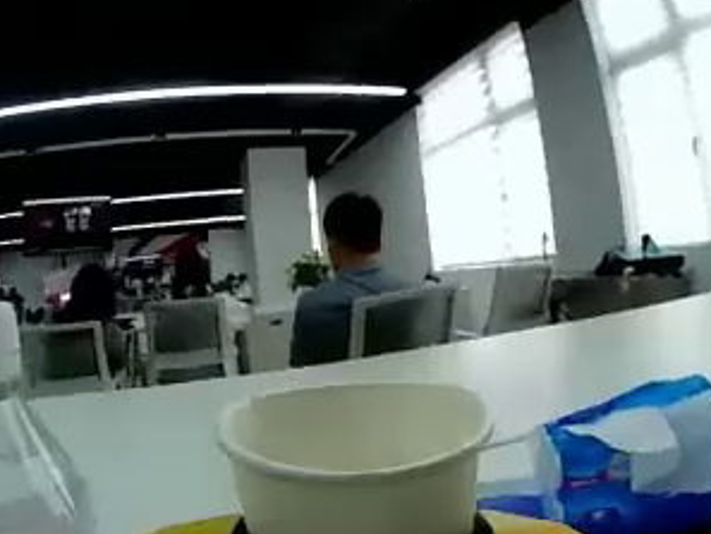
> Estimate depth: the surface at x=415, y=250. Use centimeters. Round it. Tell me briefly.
The surface at x=415, y=250 lies at roughly 530 centimeters from the camera.
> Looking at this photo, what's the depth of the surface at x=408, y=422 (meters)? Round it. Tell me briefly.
The camera sees the surface at x=408, y=422 at a depth of 0.13 meters.
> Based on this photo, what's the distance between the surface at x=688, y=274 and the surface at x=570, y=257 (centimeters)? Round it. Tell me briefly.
The surface at x=688, y=274 and the surface at x=570, y=257 sit about 98 centimeters from each other.
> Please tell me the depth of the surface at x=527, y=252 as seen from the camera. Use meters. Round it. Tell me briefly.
The range from the camera to the surface at x=527, y=252 is 3.59 meters.
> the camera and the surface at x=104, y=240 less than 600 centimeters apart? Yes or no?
Yes.
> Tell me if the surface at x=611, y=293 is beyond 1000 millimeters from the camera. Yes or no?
Yes.
